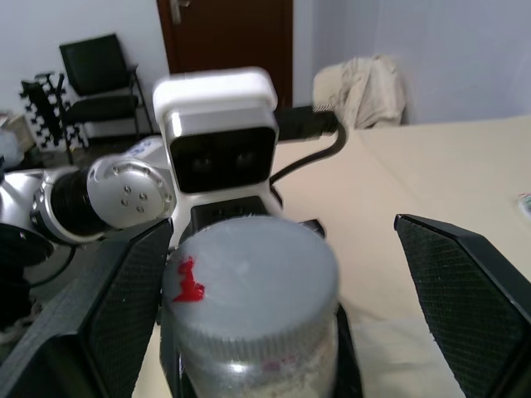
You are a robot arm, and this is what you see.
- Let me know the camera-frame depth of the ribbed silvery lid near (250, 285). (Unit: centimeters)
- It's about 7.8 centimeters away.
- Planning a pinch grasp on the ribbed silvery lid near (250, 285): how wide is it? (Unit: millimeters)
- Around 44 millimeters, I'd say.
